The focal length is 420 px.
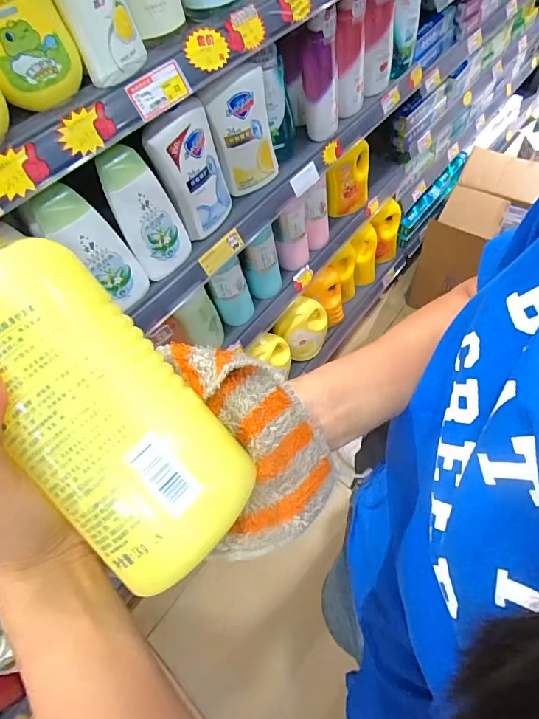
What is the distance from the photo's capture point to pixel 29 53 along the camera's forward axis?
1.170 ft

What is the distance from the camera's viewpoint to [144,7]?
401 mm

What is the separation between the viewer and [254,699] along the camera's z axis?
44.18 inches

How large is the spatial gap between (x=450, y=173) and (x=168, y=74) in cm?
128.4

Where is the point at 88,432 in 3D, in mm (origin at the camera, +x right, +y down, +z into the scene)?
(-84, 31, 211)

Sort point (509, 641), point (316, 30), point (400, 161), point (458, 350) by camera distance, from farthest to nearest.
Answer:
point (400, 161), point (316, 30), point (458, 350), point (509, 641)

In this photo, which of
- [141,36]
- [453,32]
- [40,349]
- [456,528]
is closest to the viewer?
[40,349]

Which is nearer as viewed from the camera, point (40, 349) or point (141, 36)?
point (40, 349)

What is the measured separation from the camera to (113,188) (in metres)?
0.52

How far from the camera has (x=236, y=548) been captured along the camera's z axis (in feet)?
0.90

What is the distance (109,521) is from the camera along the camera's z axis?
21.8cm

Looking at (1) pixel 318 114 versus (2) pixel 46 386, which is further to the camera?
(1) pixel 318 114

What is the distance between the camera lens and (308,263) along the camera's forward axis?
1029mm

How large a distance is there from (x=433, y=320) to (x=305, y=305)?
0.78m

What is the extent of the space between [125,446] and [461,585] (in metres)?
0.17

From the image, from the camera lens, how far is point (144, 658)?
25.5cm

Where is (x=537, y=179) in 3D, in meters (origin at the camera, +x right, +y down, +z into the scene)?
(0.944, -0.634, 1.331)

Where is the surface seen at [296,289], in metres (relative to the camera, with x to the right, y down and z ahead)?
(0.071, -0.184, 1.025)

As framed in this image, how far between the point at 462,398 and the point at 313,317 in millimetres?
922

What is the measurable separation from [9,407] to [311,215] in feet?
2.69

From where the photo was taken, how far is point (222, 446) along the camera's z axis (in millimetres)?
254

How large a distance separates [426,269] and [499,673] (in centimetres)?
128.8

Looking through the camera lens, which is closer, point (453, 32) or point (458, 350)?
point (458, 350)
